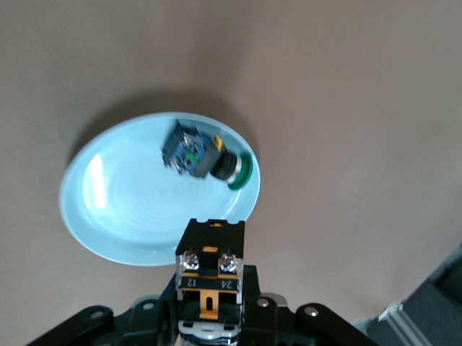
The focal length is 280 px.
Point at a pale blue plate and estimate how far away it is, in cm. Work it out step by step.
Pixel: (127, 205)
Edges: (74, 235), (241, 136)
Apparent size = √((241 − 74)² + (235 − 136)²) = 194 px
Actual size ≈ 17.6 cm
Distance from the camera = focal length × actual size / apparent size = 280 × 17.6 / 194 = 25.4 cm
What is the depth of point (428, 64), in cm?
29.3
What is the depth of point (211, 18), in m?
0.20
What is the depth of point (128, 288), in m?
0.36
